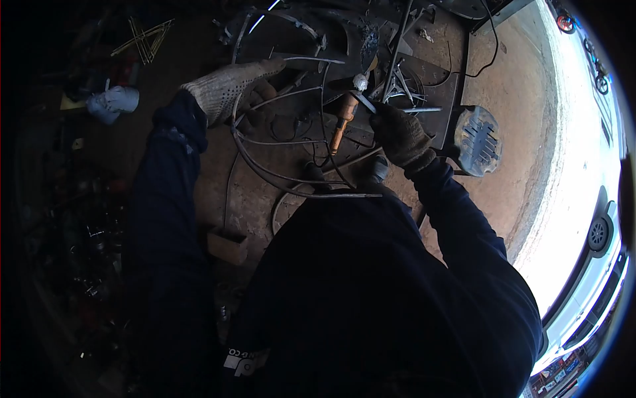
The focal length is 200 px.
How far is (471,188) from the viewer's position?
3.815 feet

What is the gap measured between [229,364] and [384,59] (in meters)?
0.85

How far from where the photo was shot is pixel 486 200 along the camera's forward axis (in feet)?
4.01

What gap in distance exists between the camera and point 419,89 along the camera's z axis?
0.59 m

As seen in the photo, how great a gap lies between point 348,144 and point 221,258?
118.4 centimetres

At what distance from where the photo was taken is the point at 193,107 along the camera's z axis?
0.18 meters

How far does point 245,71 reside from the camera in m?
0.20

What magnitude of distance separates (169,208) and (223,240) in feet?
4.43

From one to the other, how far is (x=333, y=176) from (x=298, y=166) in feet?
0.74

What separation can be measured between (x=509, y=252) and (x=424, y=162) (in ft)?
7.62

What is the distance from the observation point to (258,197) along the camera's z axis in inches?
54.60

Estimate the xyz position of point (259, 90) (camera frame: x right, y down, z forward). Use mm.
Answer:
(-98, -178, 271)

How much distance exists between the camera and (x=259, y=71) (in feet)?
0.68

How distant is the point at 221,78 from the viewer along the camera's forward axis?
0.598 ft

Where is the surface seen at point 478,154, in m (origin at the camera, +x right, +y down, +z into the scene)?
(0.707, -0.228, 0.703)

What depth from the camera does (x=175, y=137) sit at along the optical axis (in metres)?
0.17

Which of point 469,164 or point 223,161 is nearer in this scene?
point 469,164

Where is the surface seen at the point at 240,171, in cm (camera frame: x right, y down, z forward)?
(-57.3, -23.3, 133.6)

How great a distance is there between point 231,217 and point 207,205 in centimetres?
27.0
